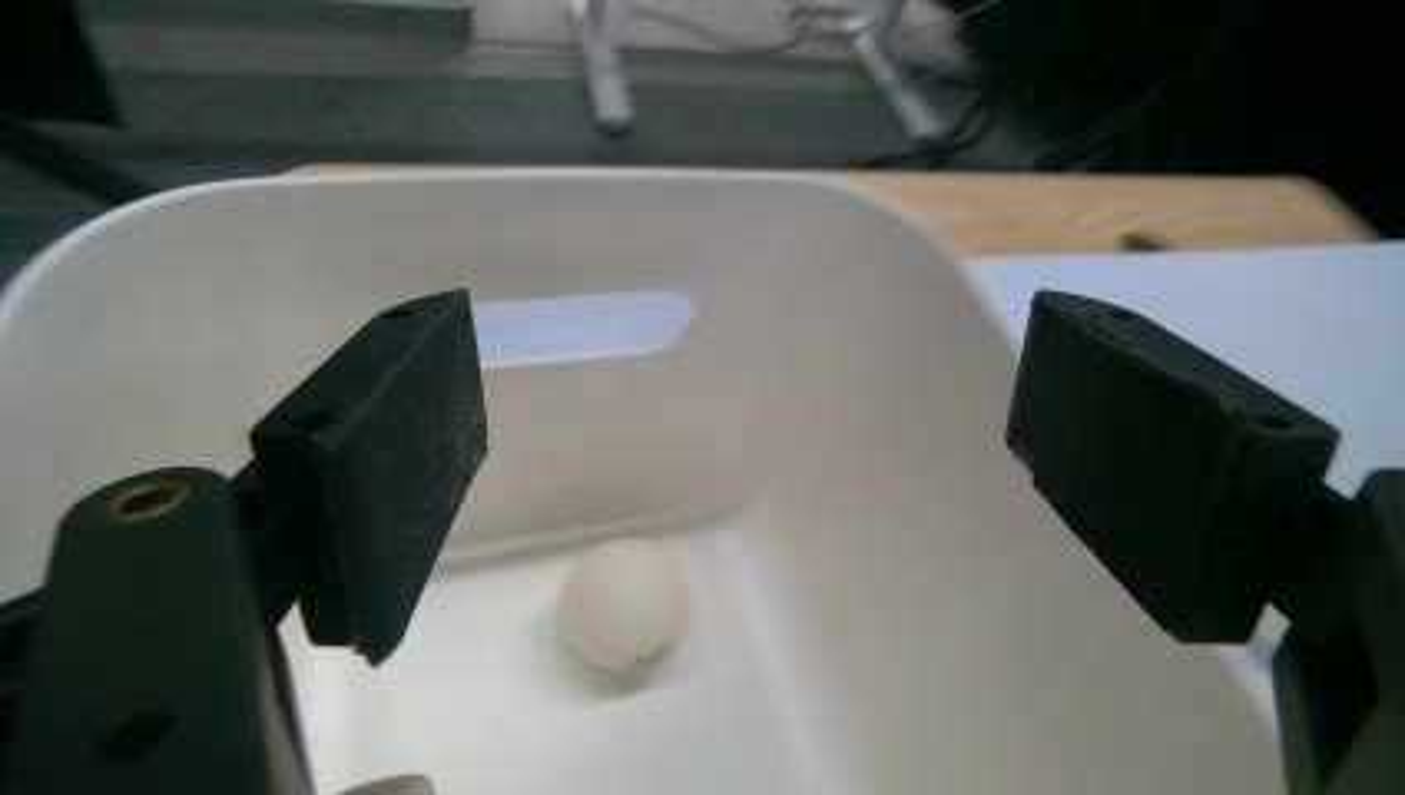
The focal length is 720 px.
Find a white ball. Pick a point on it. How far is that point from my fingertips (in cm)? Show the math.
Where the fingertips would meet: at (733, 365), depth ~ 10.8 cm
White ball: at (627, 587), depth ~ 24.9 cm
Forward = object depth - fingertip depth = 24.9 - 10.8 = 14.1 cm
Right of the fingertips ~ -3.0 cm
Down from the fingertips ~ 7.1 cm
Straight-line distance = sqrt(forward**2 + right**2 + down**2) = sqrt(14.1**2 + (-3.0)**2 + 7.1**2) = 16.1 cm
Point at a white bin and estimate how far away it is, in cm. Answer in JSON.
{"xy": [747, 395], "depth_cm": 23.1}
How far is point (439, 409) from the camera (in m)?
0.091
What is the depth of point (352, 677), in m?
0.217
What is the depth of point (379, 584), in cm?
7.7
